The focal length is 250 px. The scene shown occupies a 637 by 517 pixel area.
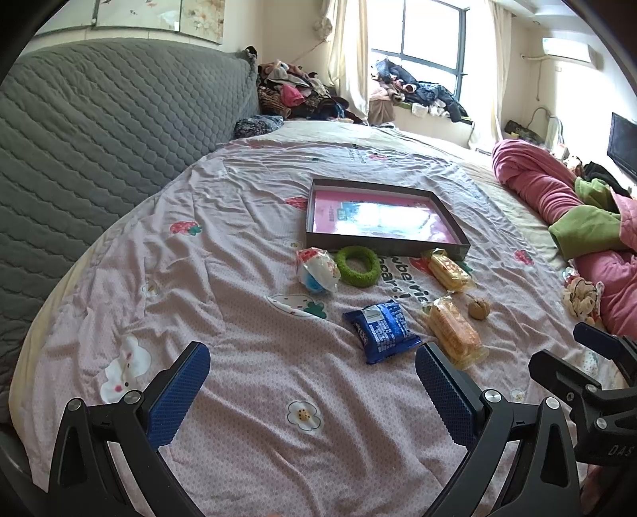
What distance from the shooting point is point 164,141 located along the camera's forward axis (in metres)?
0.620

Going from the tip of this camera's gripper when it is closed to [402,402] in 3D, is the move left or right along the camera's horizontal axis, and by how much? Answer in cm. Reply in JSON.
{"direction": "right", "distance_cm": 8.6}

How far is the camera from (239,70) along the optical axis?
109.5 cm

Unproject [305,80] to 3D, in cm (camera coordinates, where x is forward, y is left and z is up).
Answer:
(161.2, 7.5, 162.0)

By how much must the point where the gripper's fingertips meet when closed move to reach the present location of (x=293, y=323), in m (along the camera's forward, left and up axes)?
(0.147, 0.025, -0.024)

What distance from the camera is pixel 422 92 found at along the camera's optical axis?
7.050 feet

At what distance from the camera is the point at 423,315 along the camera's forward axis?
0.298 metres

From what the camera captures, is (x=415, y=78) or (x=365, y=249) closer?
(x=365, y=249)

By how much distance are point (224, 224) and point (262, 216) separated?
7.7cm

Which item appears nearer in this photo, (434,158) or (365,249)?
(365,249)

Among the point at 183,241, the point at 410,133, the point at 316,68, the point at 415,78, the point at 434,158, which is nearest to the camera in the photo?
the point at 183,241

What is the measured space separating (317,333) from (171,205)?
455 mm

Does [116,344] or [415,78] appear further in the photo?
[415,78]

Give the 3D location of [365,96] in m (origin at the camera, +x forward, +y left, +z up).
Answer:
(2.051, -0.531, 1.850)

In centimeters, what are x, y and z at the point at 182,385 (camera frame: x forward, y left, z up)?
(8.0, 5.2, -4.4)

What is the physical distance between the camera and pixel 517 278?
0.359 m

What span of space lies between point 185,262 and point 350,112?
2.283 meters

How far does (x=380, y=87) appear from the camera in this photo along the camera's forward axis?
6.915ft

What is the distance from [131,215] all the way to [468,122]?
344.2cm

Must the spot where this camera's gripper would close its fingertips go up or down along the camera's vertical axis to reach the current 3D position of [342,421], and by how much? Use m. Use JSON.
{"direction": "down", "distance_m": 0.104}

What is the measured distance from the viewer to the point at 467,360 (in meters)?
0.223

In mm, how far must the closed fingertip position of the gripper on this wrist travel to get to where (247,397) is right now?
135

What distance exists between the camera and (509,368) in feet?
0.742

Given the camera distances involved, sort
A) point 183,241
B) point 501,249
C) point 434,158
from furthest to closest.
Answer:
point 434,158, point 501,249, point 183,241

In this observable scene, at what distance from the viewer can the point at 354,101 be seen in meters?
2.023

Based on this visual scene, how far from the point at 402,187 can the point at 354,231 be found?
0.222 metres

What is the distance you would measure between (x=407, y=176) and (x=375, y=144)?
50.6 centimetres
